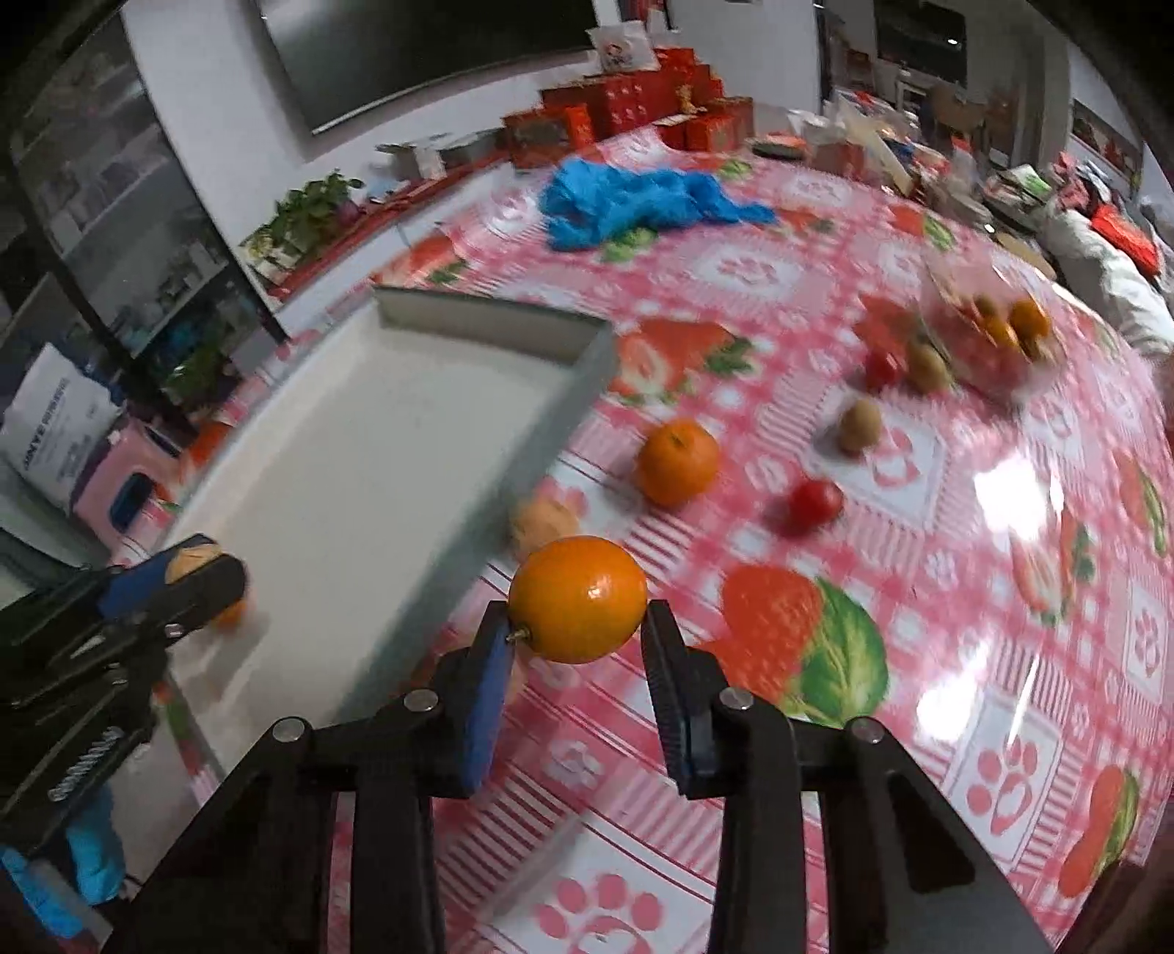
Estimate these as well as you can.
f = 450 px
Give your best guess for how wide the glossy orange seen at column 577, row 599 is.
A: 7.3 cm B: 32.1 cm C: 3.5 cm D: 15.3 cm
C
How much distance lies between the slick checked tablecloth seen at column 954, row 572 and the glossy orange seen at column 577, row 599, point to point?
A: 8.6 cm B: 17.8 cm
B
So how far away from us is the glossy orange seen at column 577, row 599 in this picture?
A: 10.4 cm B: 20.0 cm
A
